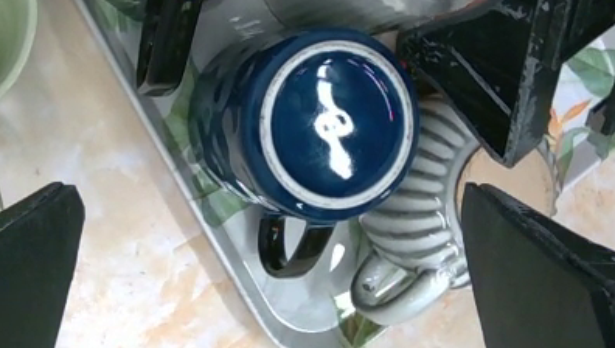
Query: Would you say the point at x=109, y=327 lies more than 800 mm from where the camera is? True or false?
Result: False.
Query: Estimate how far from the lens the point at x=208, y=347 is. Report lengths in millimeters.
Result: 358 mm.
Query: How much deeper does the point at x=239, y=135 sit in the image than the point at x=552, y=28 in millimeters?
Result: 57 mm.
Query: Where along the depth axis is the point at x=187, y=295, counting from the camera in millimeters?
Result: 352 mm.
Query: I'd like the distance from the camera to the point at x=185, y=100. Report lengths in millimeters.
Result: 339 mm.
Query: Quick one: depth of the point at x=187, y=176 in millimeters?
Result: 341 mm.
